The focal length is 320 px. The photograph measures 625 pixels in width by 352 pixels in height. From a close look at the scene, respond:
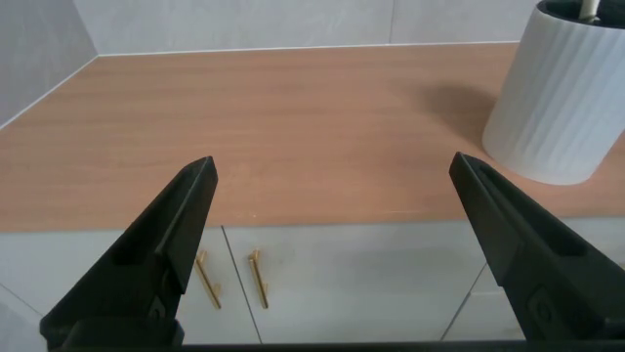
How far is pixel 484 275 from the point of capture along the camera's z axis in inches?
21.02

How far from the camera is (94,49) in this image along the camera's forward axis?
83.4cm

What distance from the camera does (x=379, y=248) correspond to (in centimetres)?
44.7

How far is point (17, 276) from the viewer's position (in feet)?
1.559

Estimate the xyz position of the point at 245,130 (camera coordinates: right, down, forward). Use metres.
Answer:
(-0.110, -0.085, 0.539)

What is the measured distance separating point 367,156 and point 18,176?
1.690 feet

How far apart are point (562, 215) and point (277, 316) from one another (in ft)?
1.613

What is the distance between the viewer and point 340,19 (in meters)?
0.814

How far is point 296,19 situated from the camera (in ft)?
2.654

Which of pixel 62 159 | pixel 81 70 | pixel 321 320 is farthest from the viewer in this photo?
pixel 81 70

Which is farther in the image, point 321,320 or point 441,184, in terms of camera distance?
point 321,320

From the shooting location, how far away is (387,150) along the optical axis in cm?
48.9

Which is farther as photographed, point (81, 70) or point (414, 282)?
point (81, 70)

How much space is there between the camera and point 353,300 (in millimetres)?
575

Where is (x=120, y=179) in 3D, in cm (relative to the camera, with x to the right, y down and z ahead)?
(-27.0, -0.2, 44.9)

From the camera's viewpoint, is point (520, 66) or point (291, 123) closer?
point (520, 66)

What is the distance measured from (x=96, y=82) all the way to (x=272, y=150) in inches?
20.13

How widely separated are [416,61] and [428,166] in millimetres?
440

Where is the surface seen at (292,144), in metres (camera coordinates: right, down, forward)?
(-0.029, -0.058, 0.505)

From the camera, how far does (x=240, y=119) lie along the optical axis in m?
0.568

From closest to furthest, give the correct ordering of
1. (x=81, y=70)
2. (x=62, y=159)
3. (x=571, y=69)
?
1. (x=571, y=69)
2. (x=62, y=159)
3. (x=81, y=70)

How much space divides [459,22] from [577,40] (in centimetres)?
57.1

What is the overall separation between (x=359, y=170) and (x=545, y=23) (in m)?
0.277
